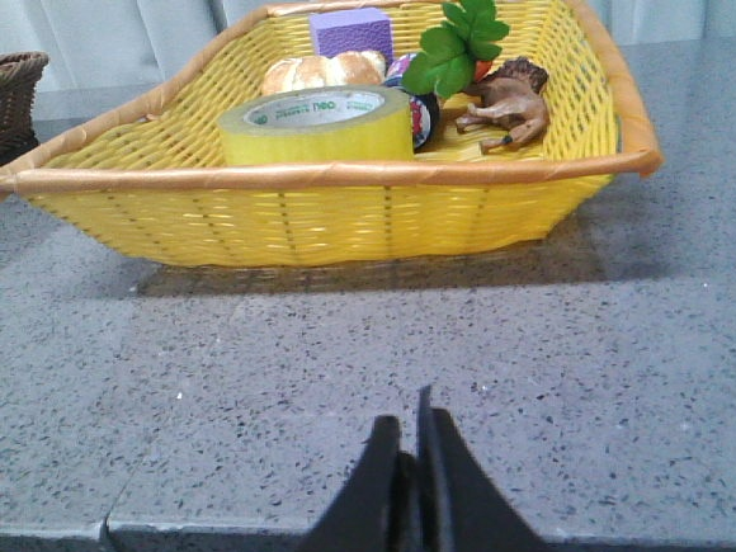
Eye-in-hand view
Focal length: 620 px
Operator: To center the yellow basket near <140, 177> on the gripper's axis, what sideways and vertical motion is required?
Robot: Left: 4.6 in, then up: 0.8 in
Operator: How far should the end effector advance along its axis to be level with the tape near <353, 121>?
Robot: 9.7 in
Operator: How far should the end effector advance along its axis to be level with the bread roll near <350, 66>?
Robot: 15.4 in
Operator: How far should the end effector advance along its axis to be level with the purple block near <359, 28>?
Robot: 17.2 in
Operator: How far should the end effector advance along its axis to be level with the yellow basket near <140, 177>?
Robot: 6.8 in
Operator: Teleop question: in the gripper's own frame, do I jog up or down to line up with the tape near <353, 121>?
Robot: Up
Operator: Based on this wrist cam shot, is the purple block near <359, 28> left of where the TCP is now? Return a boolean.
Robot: True
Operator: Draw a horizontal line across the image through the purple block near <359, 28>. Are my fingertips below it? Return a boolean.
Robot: True
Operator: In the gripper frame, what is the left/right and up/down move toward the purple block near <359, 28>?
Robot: Left: 1.6 in, then up: 3.5 in
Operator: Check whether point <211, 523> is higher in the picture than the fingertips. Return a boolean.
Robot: False
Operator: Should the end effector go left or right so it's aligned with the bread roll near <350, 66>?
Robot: Left
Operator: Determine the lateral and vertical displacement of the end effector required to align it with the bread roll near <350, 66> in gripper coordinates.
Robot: Left: 1.7 in, then up: 2.5 in
